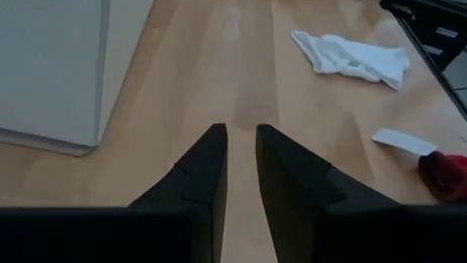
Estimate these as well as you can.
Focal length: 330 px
Query: Hey, quick one: is the cloth near [377, 64] or the red garment near [456, 178] closer to the gripper's fingertips?
Result: the red garment
Query: Could you work out how the red garment near [456, 178] must move to reach the tag near [388, 137], in terms of the camera's left/right, up/down and forward/back? [cm] Round it.
Result: left 3 cm / up 2 cm / forward 6 cm
